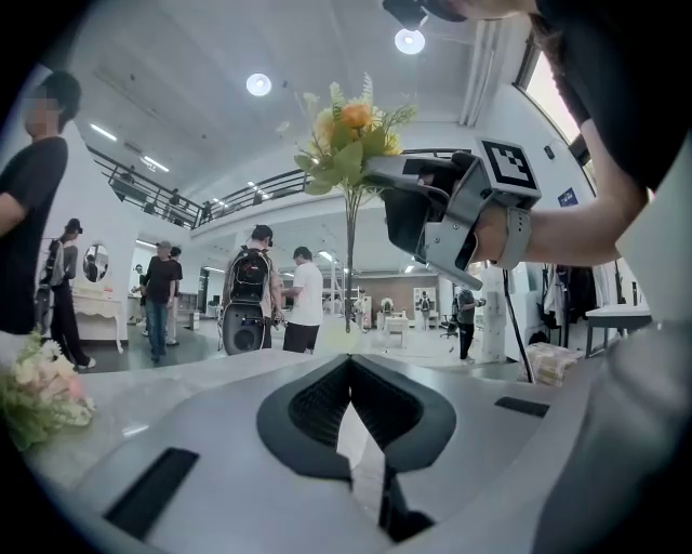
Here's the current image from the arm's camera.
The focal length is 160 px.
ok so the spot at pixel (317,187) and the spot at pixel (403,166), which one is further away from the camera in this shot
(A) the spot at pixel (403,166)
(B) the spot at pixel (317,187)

B

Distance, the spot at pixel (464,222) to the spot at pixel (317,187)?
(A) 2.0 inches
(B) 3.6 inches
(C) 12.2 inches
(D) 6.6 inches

D

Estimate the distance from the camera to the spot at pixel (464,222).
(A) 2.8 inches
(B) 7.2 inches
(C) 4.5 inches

C

